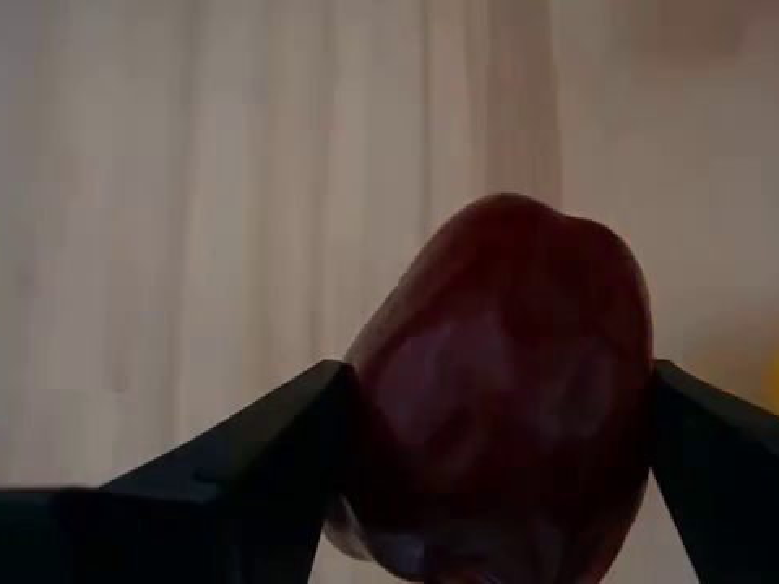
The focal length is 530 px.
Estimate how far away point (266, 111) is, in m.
0.197
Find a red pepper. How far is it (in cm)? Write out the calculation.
Position in the image: (502, 349)
Edge pixels: (357, 375), (647, 408)
Apparent size = sqrt((647 - 357)^2 + (408 - 375)^2) = 292 px
Physical size ≈ 5.1 cm
Distance from the camera = focal length * physical size / apparent size = 530 * 5.1 / 292 = 9.3 cm
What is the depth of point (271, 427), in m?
0.073
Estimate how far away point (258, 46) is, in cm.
19.9
